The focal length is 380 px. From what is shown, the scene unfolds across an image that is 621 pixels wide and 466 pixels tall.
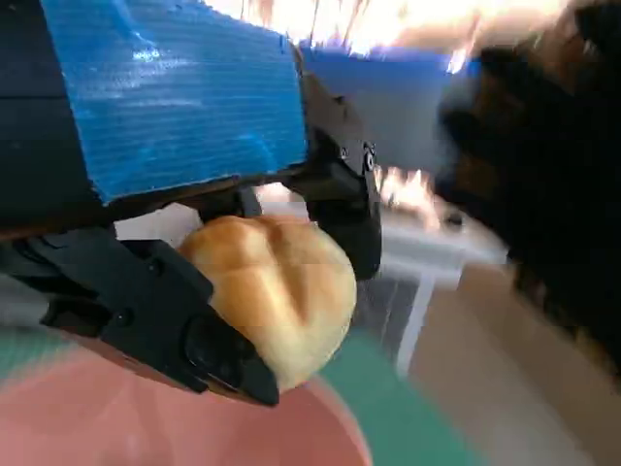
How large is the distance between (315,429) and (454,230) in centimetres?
98.6

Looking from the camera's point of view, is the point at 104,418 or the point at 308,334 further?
the point at 104,418

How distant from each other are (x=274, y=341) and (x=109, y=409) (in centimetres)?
20.0

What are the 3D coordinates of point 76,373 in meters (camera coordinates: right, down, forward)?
(-0.141, 0.084, 0.229)

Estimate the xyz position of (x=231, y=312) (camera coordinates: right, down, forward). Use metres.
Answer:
(-0.022, 0.022, 0.108)

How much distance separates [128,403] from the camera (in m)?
0.255

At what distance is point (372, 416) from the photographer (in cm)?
36.3

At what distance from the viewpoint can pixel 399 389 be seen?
0.415 metres

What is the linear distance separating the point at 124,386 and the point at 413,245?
899 mm

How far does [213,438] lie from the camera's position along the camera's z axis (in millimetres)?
270

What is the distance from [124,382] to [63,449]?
47mm

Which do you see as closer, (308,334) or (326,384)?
(308,334)

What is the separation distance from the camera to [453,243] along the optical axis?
103.6 centimetres

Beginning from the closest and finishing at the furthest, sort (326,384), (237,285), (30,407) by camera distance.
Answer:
(237,285), (30,407), (326,384)

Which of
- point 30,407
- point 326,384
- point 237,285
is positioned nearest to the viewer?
point 237,285

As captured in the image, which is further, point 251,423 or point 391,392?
point 391,392

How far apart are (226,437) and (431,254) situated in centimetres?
88.4

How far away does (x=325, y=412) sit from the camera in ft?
0.772

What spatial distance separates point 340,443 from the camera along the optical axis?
21.8 centimetres

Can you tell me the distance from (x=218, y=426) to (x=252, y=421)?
0.086 feet

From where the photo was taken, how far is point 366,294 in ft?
4.317

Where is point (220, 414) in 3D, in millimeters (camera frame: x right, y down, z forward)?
(-64, 129, 274)

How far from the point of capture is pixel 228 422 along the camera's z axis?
271mm
